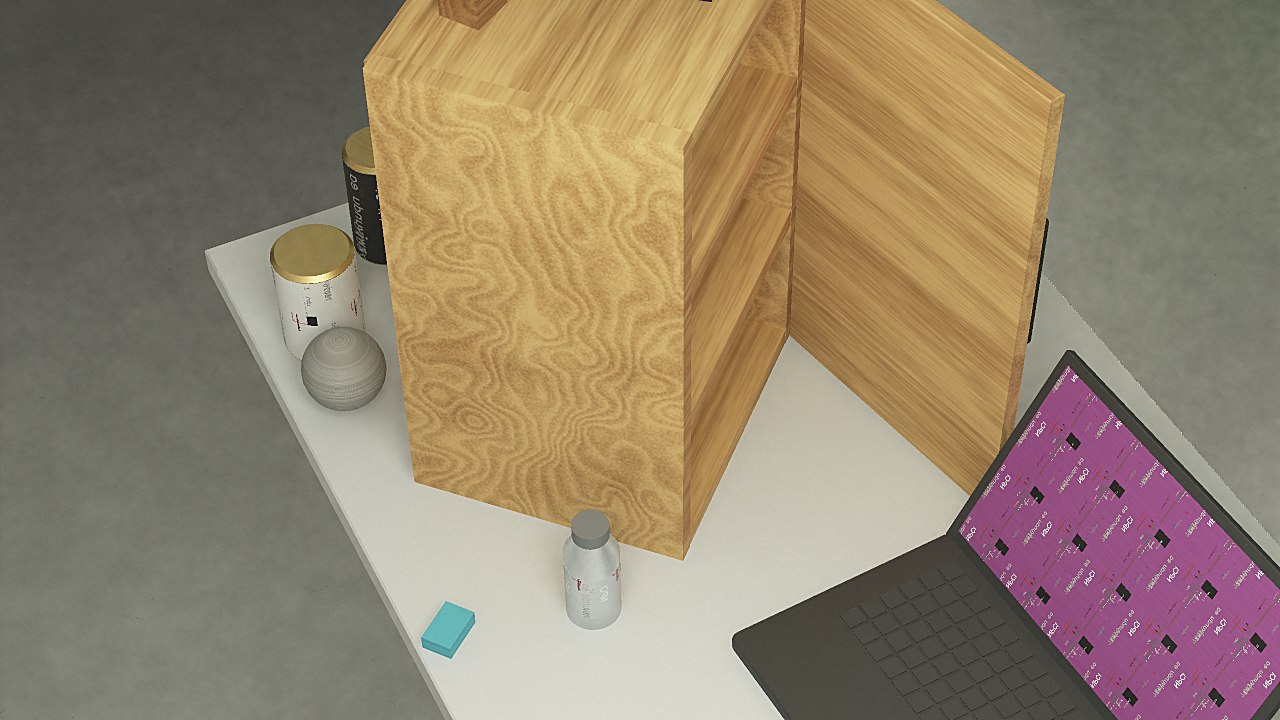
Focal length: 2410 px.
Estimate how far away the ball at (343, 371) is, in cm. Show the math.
Real size ≈ 7.2 cm
Endpoints: (343, 326), (343, 410)
Size in pixels = 410 - 326 = 84 px
Distance = focal length · real size / size in pixels = 2410 · 7.2 / 84 = 206.6 cm
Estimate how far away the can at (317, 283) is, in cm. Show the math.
Real size ≈ 9.5 cm
Endpoints: (307, 224), (325, 330)
Size in pixels = √((325 - 307)² + (330 - 224)²) = 108 px
Distance = focal length · real size / size in pixels = 2410 · 9.5 / 108 = 212.0 cm
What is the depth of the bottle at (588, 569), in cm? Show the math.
Real size ≈ 4.3 cm
Endpoints: (564, 571), (619, 568)
Size in pixels = √((619 - 564)² + (571 - 568)²) = 55 px
Distance = focal length · real size / size in pixels = 2410 · 4.3 / 55 = 188.4 cm
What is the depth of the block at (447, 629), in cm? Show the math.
Real size ≈ 4.4 cm
Endpoints: (433, 651), (462, 608)
Size in pixels = √((462 - 433)² + (651 - 608)²) = 52 px
Distance = focal length · real size / size in pixels = 2410 · 4.4 / 52 = 203.9 cm
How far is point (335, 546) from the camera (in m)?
2.831
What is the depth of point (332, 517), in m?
2.861
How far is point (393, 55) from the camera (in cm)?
173.4
